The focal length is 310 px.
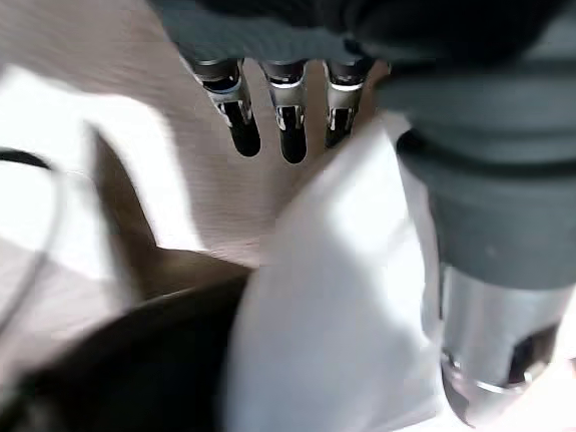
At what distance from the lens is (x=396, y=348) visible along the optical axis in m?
0.11

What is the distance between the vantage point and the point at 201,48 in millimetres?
93

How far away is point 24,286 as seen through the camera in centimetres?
30.1

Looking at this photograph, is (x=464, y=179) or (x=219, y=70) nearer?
(x=464, y=179)

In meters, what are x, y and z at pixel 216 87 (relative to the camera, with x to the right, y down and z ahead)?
(-0.030, -0.054, 0.139)

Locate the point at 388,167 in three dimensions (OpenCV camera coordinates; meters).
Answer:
(0.030, -0.014, 0.095)

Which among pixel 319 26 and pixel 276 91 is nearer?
pixel 319 26

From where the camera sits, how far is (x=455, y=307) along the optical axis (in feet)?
0.26

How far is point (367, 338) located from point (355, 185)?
58 mm

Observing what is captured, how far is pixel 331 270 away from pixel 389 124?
0.05 m

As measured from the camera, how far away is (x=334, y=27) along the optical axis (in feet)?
0.22

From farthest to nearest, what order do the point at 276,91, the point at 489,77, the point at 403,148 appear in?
the point at 276,91
the point at 403,148
the point at 489,77

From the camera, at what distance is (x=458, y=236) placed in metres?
0.07

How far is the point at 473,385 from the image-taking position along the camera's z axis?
0.08m

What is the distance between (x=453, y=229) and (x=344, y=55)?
50 millimetres

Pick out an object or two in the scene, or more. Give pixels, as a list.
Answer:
- white cloth (336, 308)

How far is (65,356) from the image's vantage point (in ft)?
0.52

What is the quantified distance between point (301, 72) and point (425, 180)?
11.1 centimetres
